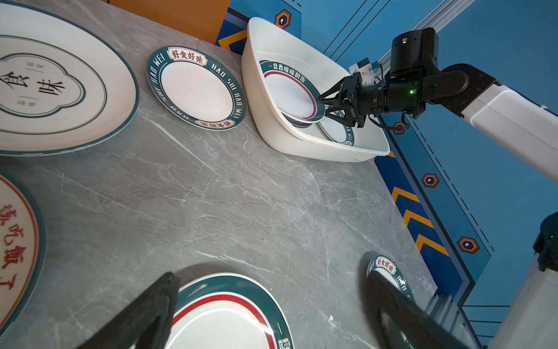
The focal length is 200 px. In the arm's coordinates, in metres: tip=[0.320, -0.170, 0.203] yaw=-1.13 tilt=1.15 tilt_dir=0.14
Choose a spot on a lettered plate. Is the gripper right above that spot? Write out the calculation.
Lettered plate: at (227, 314)
Spot straight below the gripper: (177, 301)
Error right in the image ≈ 0.064 m
Error up in the image ≈ -0.012 m
Image right, in the arm's axes = (cos(yaw), sin(yaw)) = (cos(-1.13), sin(-1.13)) = (0.427, -0.904)
Image up, in the arm's axes = (-sin(yaw), cos(yaw)) = (0.904, 0.427)
Move = error right · image right + error up · image up = 0.064 · (0.427, -0.904) + (-0.012) · (0.904, 0.427) = (0.016, -0.063) m
New position = tip + move = (0.320, -0.170) + (0.016, -0.063) = (0.336, -0.233) m
Distance to move = √(0.016² + (-0.063)²) = 0.065 m
Lined up (within 0.02 m)? 0.065 ≥ 0.02, so no
